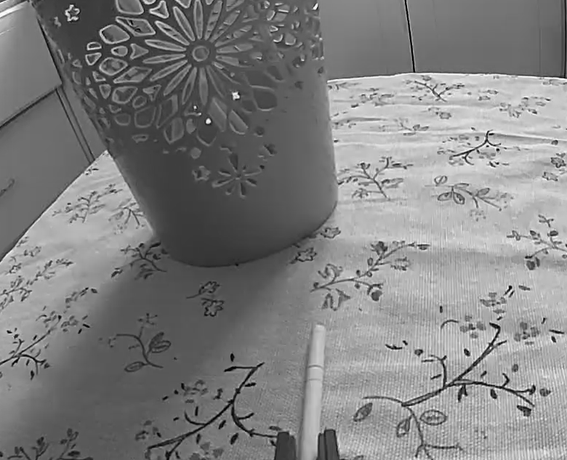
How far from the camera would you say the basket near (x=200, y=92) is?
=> 157 millimetres
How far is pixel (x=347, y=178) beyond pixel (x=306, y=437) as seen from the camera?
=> 135 millimetres
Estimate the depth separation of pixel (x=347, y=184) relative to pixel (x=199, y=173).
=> 67 millimetres
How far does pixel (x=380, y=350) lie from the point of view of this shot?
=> 147 millimetres
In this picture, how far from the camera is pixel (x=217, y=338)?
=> 170 millimetres
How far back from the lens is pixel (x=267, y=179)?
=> 187 millimetres
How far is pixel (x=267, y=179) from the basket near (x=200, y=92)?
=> 48 millimetres
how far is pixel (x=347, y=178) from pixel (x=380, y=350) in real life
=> 127 millimetres
